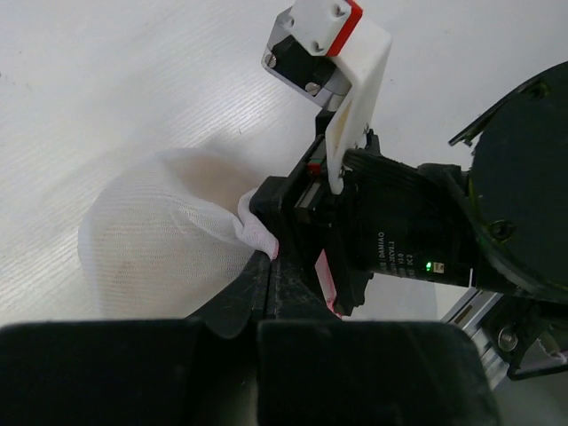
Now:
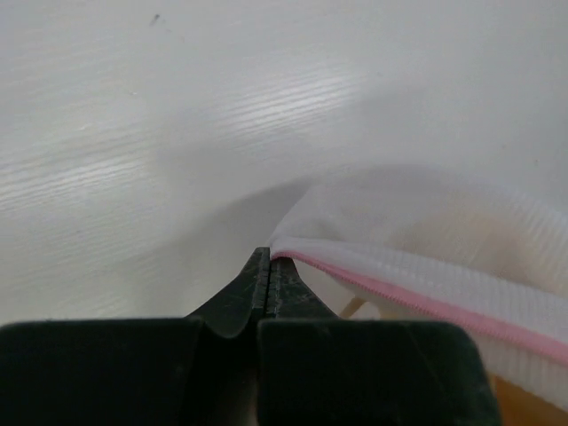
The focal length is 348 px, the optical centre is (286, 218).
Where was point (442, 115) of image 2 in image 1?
hidden
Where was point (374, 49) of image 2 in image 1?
[199, 37]
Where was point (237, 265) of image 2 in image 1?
[149, 255]
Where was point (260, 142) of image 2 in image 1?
[128, 147]
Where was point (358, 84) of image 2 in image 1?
[197, 70]
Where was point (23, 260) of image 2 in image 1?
out of view
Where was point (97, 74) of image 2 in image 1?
out of view
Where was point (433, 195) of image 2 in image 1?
[306, 139]
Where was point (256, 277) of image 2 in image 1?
on the gripper
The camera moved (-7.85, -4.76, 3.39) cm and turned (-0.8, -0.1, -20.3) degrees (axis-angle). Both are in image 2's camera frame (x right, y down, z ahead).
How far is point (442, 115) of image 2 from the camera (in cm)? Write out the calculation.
In image 1: hidden, so can't triangulate
Estimated depth ≈ 27.6 cm
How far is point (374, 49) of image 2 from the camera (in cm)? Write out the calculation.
In image 1: (199, 37)
Lens distortion: small
With the camera's turn undone = (199, 37) rotated by (0.8, 0.1, 20.3) degrees = (269, 12)
Shift in x = 269 − 374 = -105 px
Pixels from centre = 269 − 286 = -17 px
Depth = (focal length × move right − pixels from centre × move ahead) / shift = (348 × (-7.85) − (-17) × 3.39) / (-105) = (-2731.8 − (-57.63)) / (-105) = -2674.17 / (-105) = 25.5 cm
